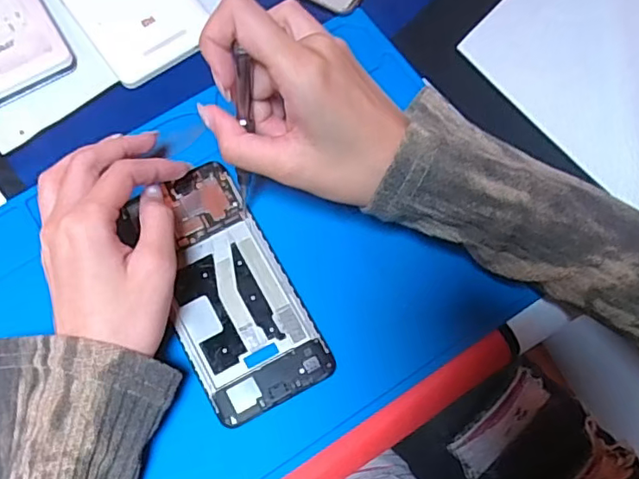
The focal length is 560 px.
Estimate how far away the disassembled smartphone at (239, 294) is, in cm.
32.4
